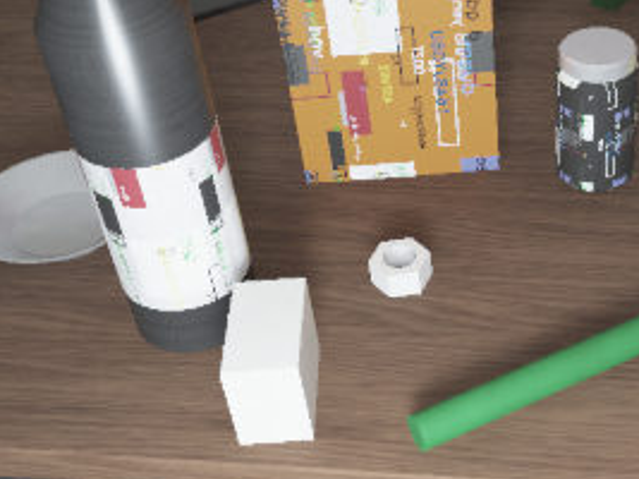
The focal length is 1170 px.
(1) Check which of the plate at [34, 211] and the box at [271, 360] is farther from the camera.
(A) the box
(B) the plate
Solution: B
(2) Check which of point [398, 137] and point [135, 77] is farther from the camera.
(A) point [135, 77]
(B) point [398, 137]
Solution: B
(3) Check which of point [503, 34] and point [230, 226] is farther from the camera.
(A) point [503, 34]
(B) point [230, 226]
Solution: A
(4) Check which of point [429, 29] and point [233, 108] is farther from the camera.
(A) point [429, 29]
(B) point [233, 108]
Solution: B
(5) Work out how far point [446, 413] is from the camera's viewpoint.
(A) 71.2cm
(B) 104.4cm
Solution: A
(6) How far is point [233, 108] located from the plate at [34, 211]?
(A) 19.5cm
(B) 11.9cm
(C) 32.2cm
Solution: A
